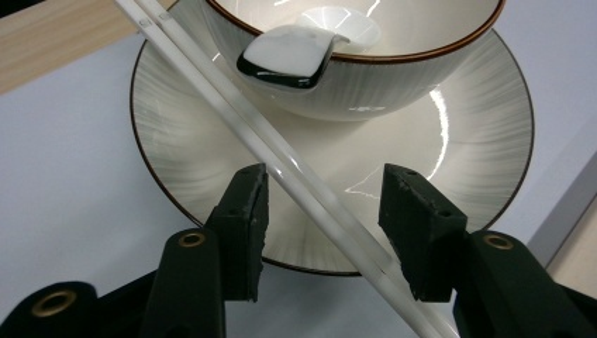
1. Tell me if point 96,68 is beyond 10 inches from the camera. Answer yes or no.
no
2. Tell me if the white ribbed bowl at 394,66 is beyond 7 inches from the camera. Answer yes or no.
no
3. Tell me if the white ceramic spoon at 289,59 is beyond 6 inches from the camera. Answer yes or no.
no
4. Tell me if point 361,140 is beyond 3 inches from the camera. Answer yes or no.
yes
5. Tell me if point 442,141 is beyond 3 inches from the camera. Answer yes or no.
yes
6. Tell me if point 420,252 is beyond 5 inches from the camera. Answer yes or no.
no
